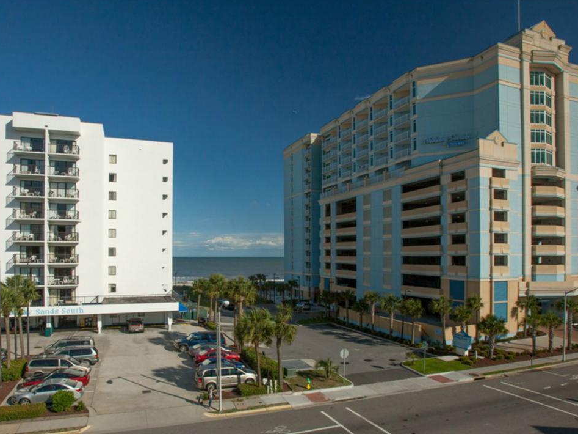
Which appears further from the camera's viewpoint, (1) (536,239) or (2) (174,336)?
(1) (536,239)

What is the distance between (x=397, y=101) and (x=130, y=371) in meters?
55.8

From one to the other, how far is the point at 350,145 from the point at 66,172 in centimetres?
5337

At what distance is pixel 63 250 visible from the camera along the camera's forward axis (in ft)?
165

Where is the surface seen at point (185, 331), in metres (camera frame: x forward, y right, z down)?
(50.33, -13.97, 15.31)

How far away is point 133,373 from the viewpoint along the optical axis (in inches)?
1270

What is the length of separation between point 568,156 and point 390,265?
28.4 meters

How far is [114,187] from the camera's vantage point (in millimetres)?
55291

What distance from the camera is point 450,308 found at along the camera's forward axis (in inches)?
1700

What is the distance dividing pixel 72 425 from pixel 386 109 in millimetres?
64660

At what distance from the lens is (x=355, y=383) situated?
31.7m

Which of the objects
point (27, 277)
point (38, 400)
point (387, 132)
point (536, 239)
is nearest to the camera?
point (38, 400)

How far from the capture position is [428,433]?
2279 centimetres

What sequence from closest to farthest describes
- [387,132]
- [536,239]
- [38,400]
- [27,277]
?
[38,400] → [27,277] → [536,239] → [387,132]

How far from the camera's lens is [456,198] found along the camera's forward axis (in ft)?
173

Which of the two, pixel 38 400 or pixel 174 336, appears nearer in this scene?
pixel 38 400

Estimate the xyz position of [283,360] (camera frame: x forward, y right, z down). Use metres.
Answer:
(37.98, -0.65, 14.12)

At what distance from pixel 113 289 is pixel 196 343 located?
68.1 feet

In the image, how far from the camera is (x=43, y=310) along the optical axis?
147ft

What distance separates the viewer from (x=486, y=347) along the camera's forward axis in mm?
42983

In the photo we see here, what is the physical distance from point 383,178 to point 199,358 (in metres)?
39.3

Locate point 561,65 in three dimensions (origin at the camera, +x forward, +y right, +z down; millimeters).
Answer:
(56637, 37361, -20851)

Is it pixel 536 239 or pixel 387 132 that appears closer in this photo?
pixel 536 239
